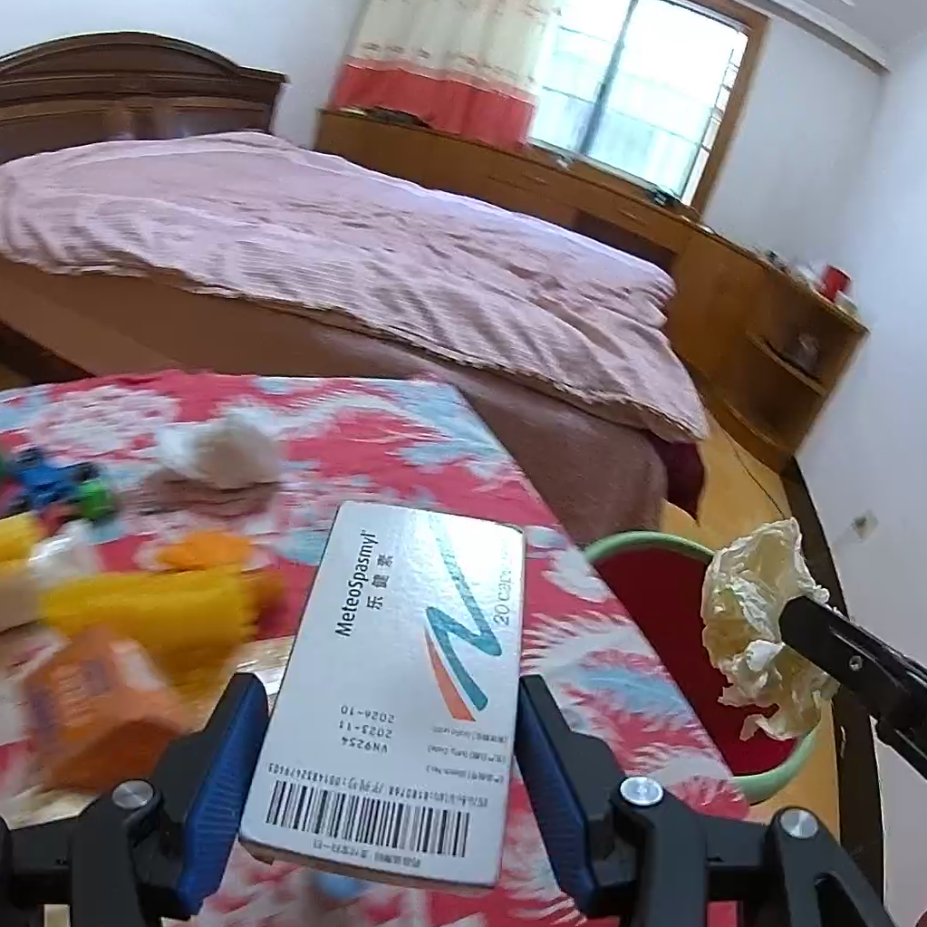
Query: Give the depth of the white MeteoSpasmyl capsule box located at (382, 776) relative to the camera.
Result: approximately 9.5 centimeters
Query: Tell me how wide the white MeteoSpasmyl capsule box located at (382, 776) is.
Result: approximately 4.6 centimeters
